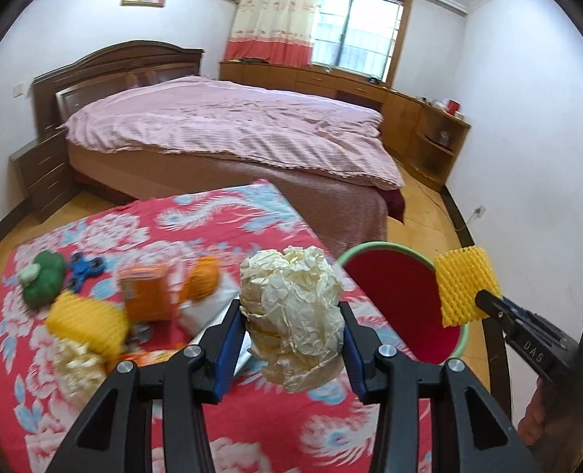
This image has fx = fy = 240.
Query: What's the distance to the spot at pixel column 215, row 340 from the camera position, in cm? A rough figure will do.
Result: 8 cm
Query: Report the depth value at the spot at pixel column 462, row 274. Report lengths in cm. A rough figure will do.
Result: 19 cm
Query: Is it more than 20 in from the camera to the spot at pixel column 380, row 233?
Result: yes
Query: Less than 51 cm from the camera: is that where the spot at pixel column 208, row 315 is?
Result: yes
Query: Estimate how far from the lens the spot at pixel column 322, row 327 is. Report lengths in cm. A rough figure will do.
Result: 9 cm
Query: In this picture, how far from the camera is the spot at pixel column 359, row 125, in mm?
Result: 1188 mm
